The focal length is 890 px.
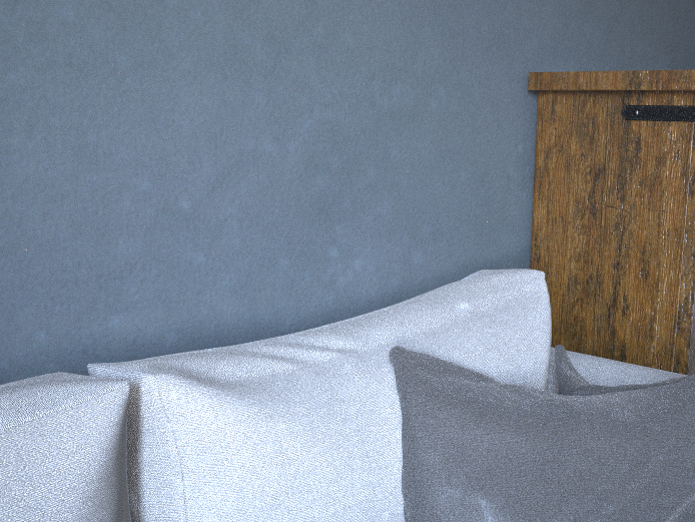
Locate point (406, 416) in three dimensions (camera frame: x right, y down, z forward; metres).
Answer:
(0.08, 0.21, 1.21)

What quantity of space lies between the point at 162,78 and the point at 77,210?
0.24 metres

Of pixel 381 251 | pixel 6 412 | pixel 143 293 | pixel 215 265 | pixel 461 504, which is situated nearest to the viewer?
pixel 6 412

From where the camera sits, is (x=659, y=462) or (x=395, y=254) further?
(x=395, y=254)

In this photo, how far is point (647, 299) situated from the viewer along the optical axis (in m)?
1.88

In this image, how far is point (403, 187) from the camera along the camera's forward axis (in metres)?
1.76

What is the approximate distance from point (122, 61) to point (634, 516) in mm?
956

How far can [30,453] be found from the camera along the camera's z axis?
926 millimetres

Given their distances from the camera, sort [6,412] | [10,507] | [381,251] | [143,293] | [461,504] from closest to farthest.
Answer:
[10,507] < [6,412] < [461,504] < [143,293] < [381,251]

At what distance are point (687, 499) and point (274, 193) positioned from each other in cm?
81

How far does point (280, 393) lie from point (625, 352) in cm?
105

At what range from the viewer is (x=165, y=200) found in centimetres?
138

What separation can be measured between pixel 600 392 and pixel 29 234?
0.91 m

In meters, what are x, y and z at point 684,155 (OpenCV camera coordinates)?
(0.68, -0.21, 1.79)

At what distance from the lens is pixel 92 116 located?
128 cm

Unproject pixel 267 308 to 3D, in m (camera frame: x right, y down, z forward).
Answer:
(-0.14, 0.08, 1.56)

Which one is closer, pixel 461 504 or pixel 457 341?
pixel 461 504

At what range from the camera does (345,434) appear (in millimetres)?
1170

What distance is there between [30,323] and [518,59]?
122 centimetres

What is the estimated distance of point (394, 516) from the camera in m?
1.21

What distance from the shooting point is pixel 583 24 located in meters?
2.15

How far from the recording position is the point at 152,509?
1109 millimetres

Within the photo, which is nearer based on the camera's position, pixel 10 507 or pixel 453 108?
pixel 10 507
